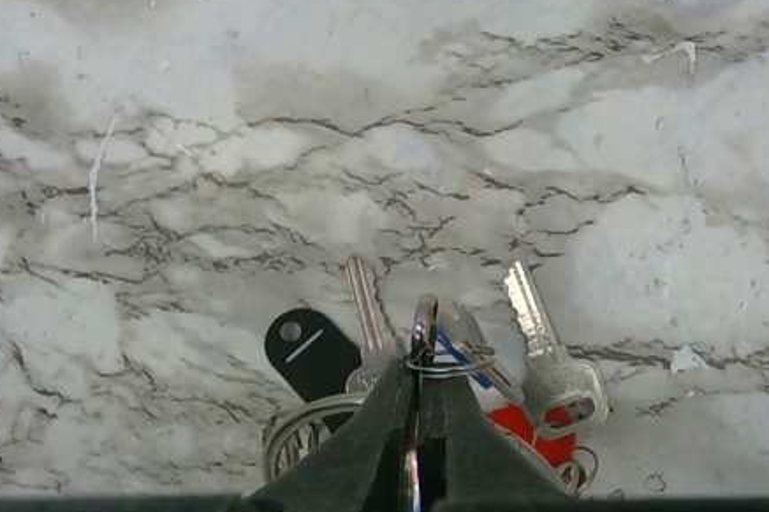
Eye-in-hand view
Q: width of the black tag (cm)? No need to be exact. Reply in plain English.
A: The black tag has a width of 3 cm.
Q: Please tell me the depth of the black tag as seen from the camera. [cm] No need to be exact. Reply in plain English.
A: The z-distance from the camera to the black tag is 21 cm.
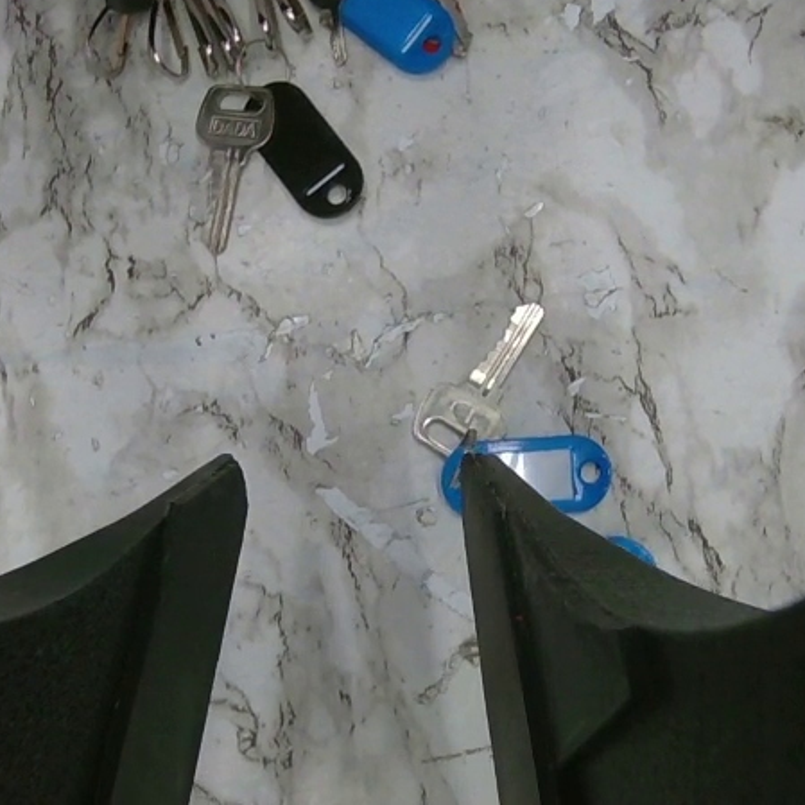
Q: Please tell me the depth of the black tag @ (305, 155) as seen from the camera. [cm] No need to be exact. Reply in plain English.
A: The z-distance from the camera to the black tag @ (305, 155) is 21 cm.
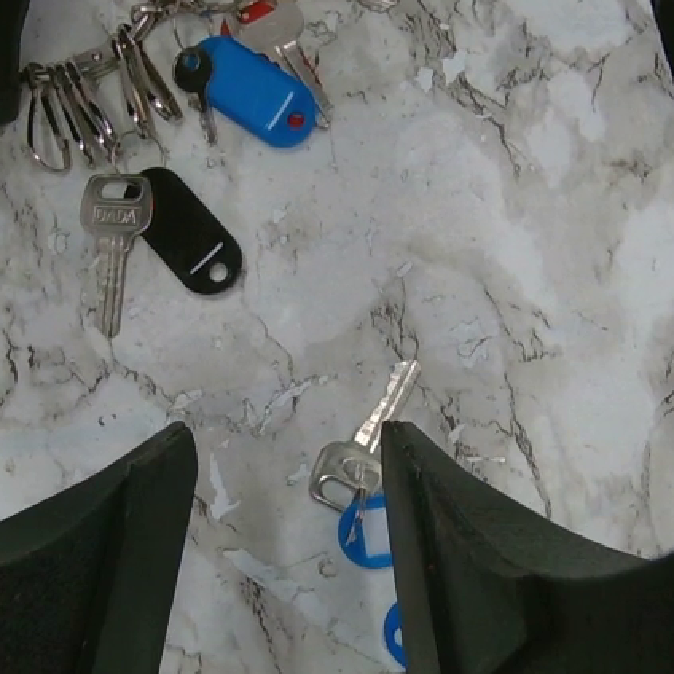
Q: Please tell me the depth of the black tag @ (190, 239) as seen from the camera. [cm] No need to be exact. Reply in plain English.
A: The z-distance from the camera to the black tag @ (190, 239) is 20 cm.
